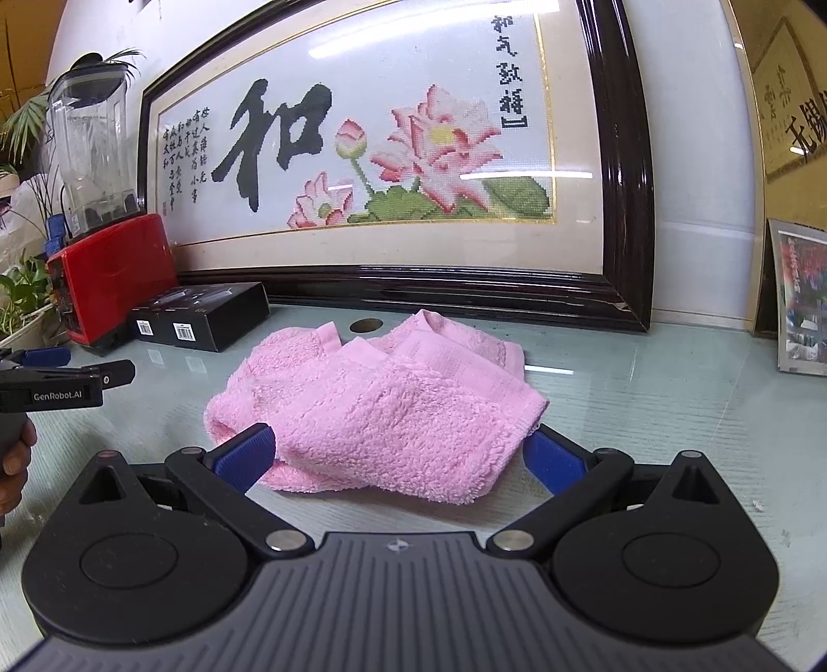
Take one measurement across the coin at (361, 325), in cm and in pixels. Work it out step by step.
True size ≈ 3.7 cm
Edge pixels: (349, 327), (383, 323)
Apparent size = √((383 - 349)² + (327 - 323)²) = 34 px
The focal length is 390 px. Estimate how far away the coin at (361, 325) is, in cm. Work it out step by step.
Depth = focal length × true size / apparent size = 390 × 3.7 / 34 = 42.4 cm
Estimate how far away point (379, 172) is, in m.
0.394
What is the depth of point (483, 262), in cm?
36.6
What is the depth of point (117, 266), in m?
0.437
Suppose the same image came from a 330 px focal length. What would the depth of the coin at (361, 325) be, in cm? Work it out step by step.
Depth = focal length × true size / apparent size = 330 × 3.7 / 34 = 35.9 cm
